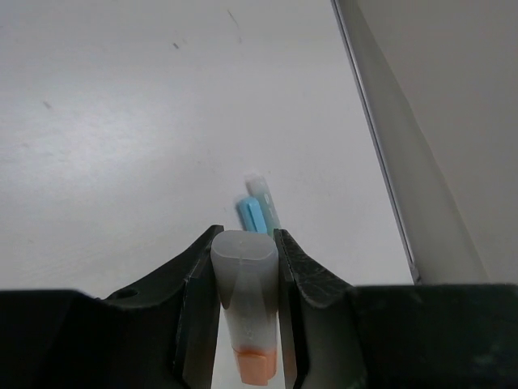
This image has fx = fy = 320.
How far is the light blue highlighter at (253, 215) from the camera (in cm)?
38.4
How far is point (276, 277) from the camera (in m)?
0.117
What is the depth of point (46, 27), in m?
0.264
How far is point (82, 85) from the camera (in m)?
0.277
